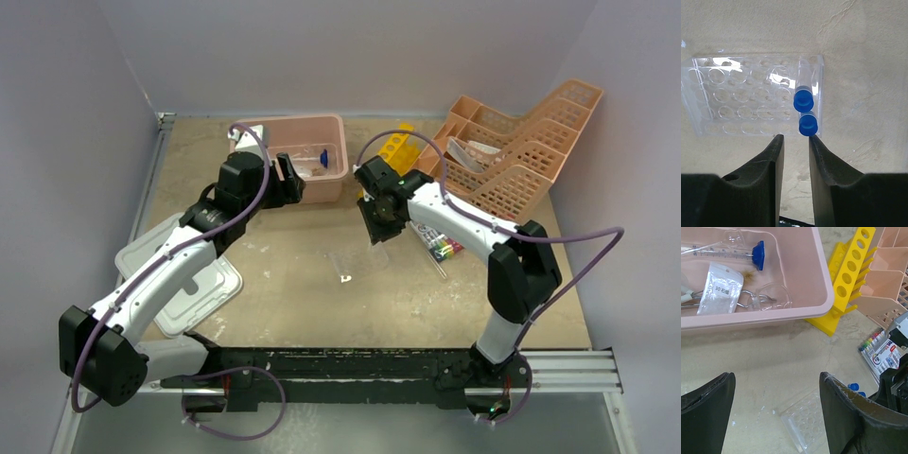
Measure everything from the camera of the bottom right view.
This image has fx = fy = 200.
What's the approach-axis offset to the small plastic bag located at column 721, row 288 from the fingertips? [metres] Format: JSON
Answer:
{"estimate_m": 0.210}
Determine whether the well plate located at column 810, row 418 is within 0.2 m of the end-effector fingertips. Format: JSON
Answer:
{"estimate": false}
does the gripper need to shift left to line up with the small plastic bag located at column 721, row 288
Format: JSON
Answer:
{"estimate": true}
